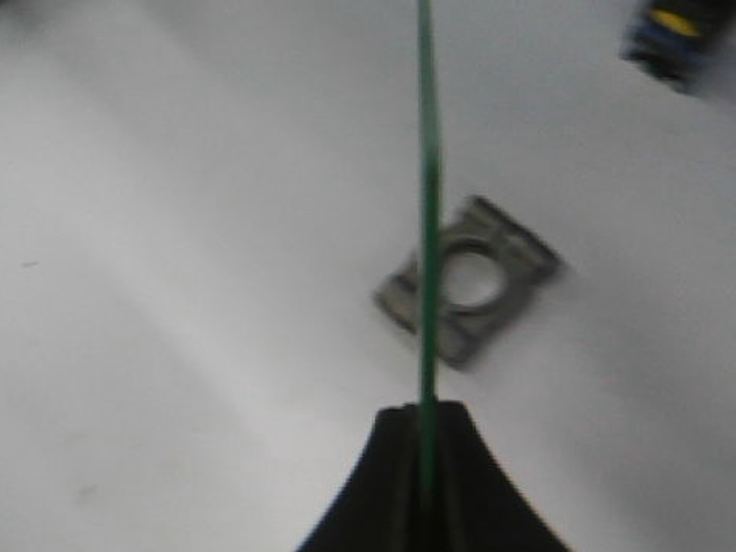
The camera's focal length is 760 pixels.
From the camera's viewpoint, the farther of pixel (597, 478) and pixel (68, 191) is pixel (68, 191).
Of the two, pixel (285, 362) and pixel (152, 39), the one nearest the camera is pixel (285, 362).
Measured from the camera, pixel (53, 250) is 29 cm away.
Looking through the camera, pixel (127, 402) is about 26 cm away.
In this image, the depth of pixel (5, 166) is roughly 31 cm.
